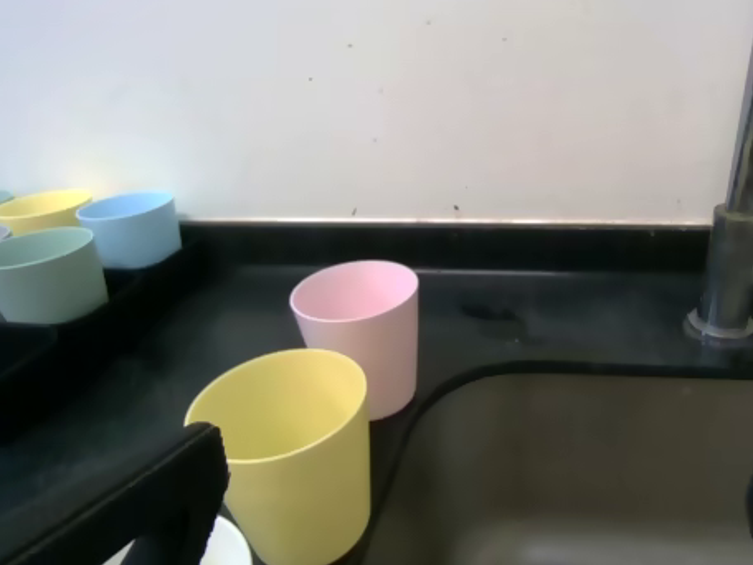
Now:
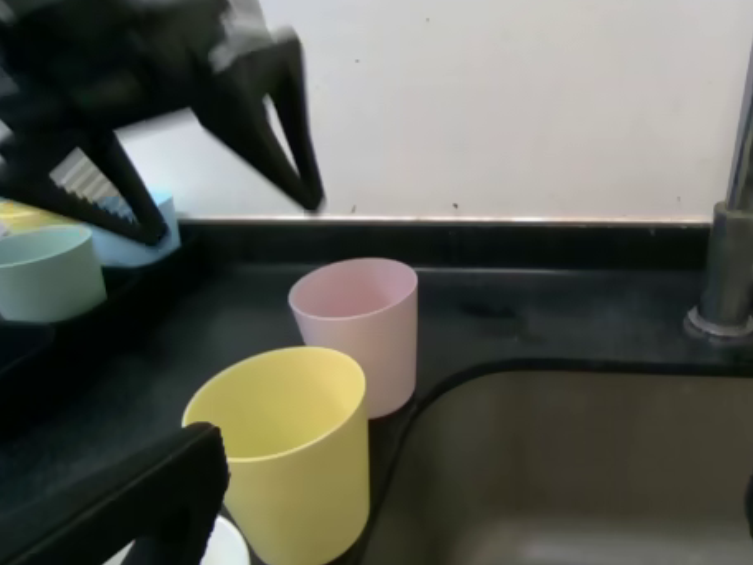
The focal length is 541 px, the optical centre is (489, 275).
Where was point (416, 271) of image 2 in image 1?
[417, 273]
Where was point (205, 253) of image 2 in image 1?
[207, 255]
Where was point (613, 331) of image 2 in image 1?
[613, 333]
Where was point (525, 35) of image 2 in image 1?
[526, 38]
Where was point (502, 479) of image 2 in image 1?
[503, 481]
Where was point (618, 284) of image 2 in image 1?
[618, 287]
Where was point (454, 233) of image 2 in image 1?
[455, 236]
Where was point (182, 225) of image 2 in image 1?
[183, 227]
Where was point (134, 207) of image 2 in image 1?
moved
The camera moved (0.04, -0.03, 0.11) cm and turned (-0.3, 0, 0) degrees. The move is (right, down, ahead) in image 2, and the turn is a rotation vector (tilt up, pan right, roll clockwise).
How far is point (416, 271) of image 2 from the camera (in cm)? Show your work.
Match in image 1: (417, 273)
Lens distortion: small
With the camera's turn undone = (417, 273) rotated by (0.3, 0, 0) degrees = (417, 270)
Parallax in x = 417 - 416 = 1 px, too small to triangulate
Estimated depth ~ 53.1 cm
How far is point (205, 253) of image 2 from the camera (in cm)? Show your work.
Match in image 1: (207, 255)
Lens distortion: small
With the camera's turn undone = (207, 255) rotated by (0.3, 0, 0) degrees = (207, 252)
Parallax in x = 207 - 205 = 2 px, too small to triangulate
Estimated depth ~ 54.3 cm
